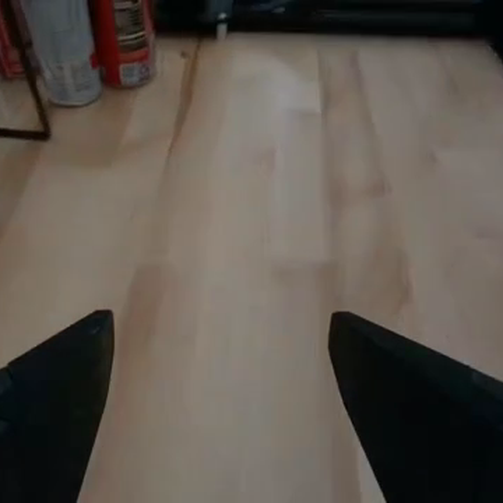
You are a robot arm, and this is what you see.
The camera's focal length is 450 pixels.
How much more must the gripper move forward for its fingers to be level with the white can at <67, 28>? 34.6 centimeters.
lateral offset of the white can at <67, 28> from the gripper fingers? Left 11.5 centimeters.
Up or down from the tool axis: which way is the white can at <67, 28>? Up.
